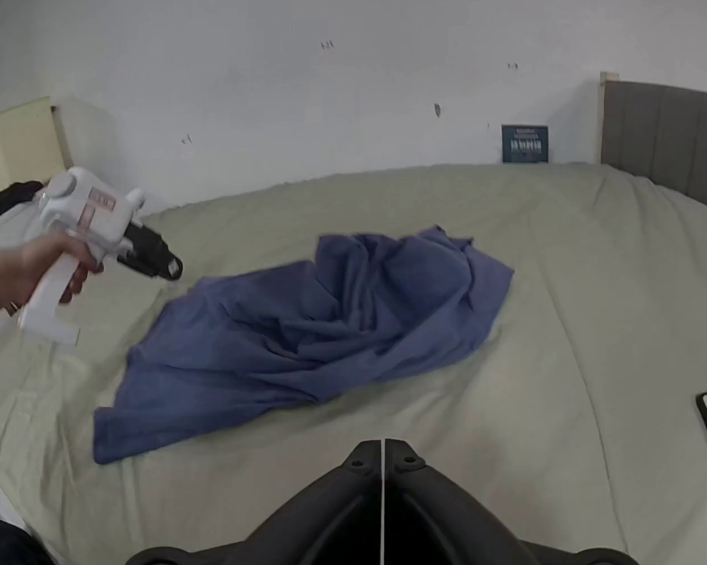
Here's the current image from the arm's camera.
what is distance of point column 379, row 285 to the camera

It's 337 millimetres away.

Which is at less depth: point column 574, row 532 or point column 259, row 98?

Point column 574, row 532 is the nearer one.

the depth at point column 167, row 177?

I'd say 1251 millimetres.

Nearer to camera: point column 624, row 174, or point column 404, row 467?

It's point column 404, row 467.

Find the depth of point column 427, row 67.

The camera is 904 millimetres from point column 427, row 67.

